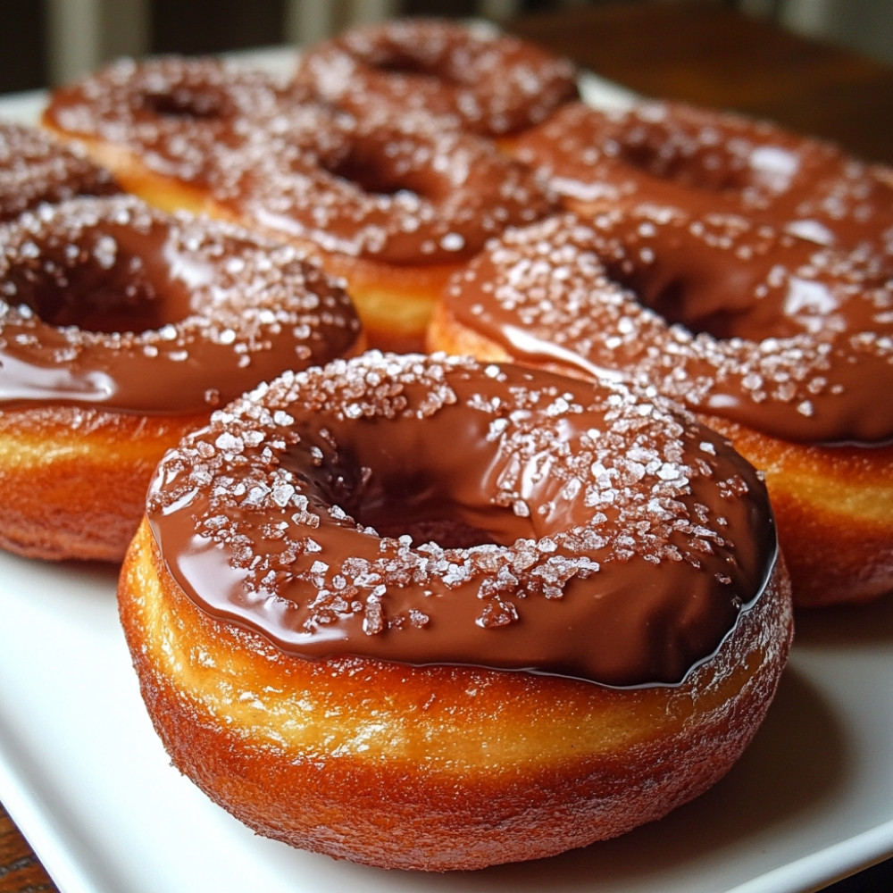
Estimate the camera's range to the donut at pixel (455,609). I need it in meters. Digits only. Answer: 0.253
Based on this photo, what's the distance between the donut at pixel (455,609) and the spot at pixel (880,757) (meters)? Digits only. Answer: 0.078
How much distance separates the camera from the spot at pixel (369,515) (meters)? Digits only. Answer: 0.300
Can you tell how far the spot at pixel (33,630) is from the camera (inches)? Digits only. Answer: 12.1
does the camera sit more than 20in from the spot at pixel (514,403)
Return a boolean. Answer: False
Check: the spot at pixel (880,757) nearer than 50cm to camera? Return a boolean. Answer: True
